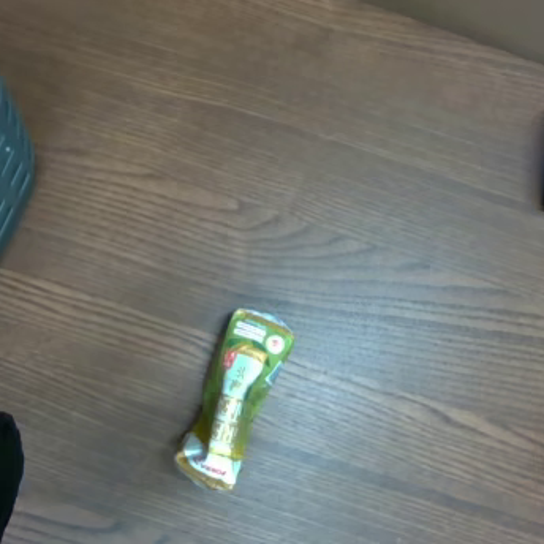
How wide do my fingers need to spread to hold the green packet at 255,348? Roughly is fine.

Roughly 5 centimetres.

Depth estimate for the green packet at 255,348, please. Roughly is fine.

I'd say 40 centimetres.

